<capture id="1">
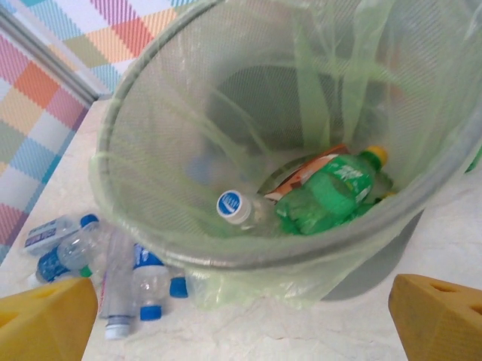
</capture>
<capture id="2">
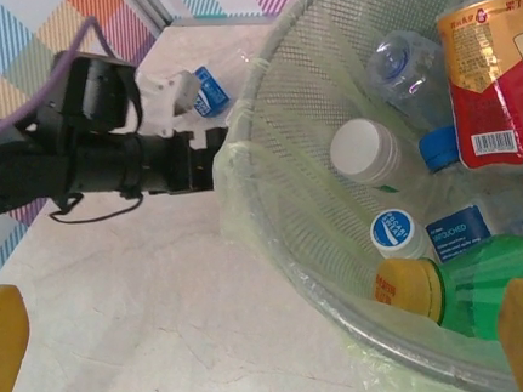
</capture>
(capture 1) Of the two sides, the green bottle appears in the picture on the right.
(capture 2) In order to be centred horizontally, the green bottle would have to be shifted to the left.
